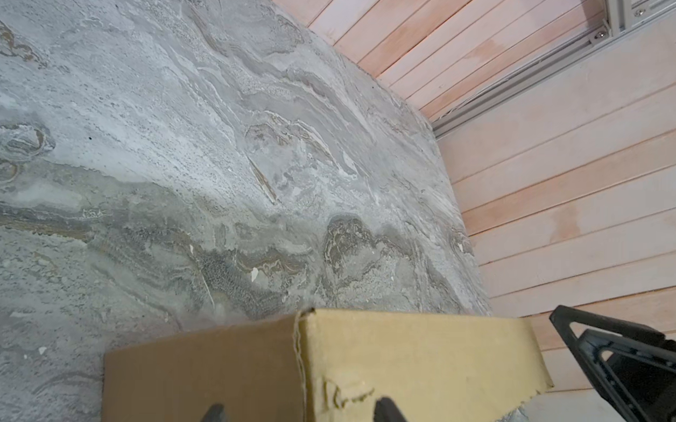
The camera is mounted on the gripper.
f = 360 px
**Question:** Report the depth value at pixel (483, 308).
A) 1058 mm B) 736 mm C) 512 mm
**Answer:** B)

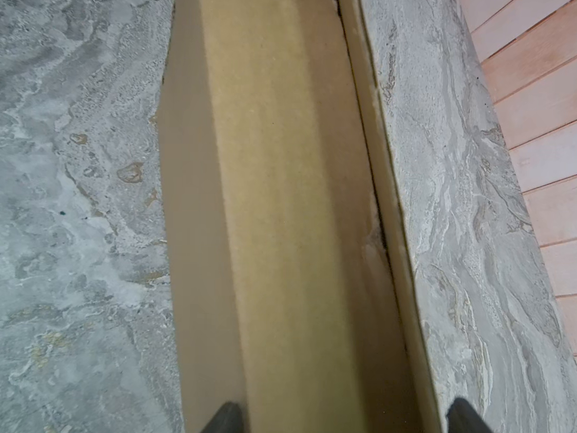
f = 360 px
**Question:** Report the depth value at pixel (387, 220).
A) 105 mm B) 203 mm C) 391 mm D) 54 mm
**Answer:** A)

